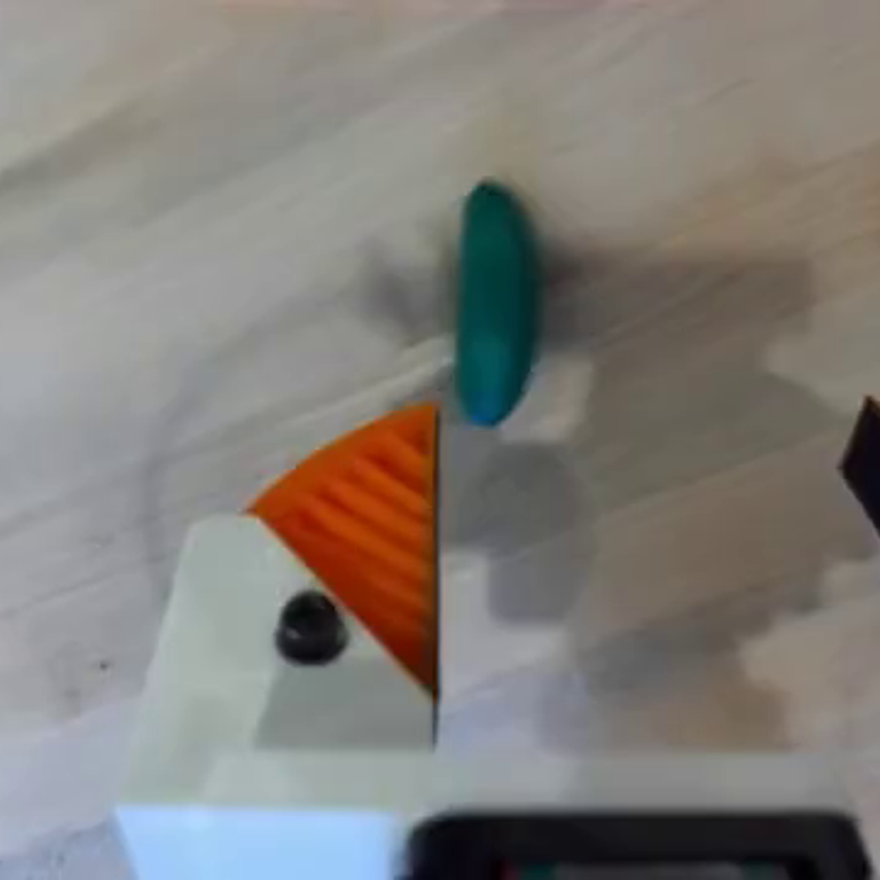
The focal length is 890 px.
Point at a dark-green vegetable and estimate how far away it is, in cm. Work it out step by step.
Pixel: (497, 299)
Edge pixels: (492, 427), (505, 187)
Size in the image = sqrt((505 - 492)**2 + (427 - 187)**2) = 240 px
Actual size ~ 8.8 cm
Depth = focal length * actual size / size in the image = 890 * 8.8 / 240 = 32.6 cm
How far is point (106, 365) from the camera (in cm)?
37.5
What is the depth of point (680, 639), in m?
0.350
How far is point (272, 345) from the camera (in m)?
0.369
